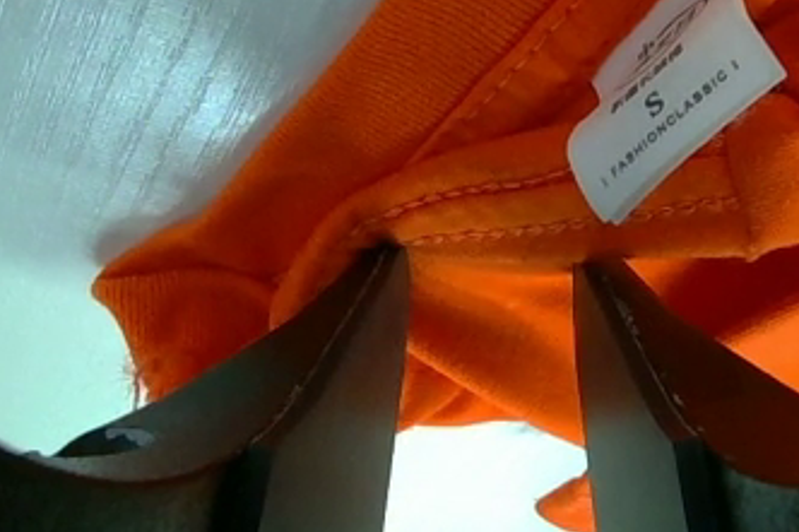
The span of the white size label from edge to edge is 2.6 centimetres.
